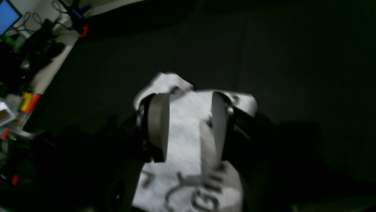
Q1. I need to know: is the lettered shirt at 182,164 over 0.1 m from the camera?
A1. yes

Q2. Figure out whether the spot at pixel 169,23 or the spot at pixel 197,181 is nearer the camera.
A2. spot at pixel 197,181

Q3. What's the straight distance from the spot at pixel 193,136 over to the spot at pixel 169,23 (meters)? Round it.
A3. 0.34

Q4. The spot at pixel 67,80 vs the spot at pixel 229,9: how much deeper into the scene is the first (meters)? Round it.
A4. 0.11

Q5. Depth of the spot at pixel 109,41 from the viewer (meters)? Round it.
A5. 0.51

